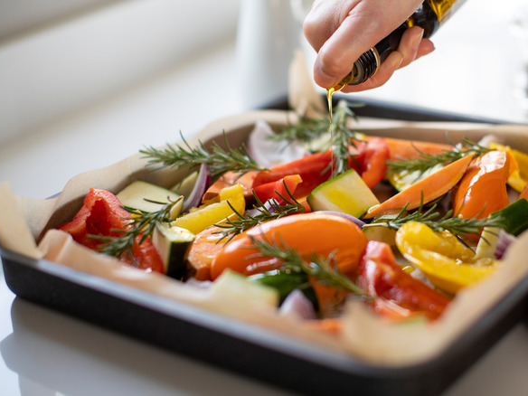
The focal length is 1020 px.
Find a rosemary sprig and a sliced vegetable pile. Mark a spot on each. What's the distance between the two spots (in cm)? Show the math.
Rosemary sprig: pixel (440, 221), depth: about 66.7 cm
Sliced vegetable pile: pixel (331, 217), depth: about 66.6 cm
Gap in the image plane: about 7.2 cm
Depth gap = 66.7 - 66.6 = 0.1 cm
Distance = sqrt(gap in the image plane^2 + depth gap^2) = sqrt(7.2^2 + 0.1^2) = 7.2 cm
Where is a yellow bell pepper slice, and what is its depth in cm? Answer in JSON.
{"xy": [442, 257], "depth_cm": 63.9}
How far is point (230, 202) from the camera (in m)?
0.712
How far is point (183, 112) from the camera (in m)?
1.035
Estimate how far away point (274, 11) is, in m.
0.970
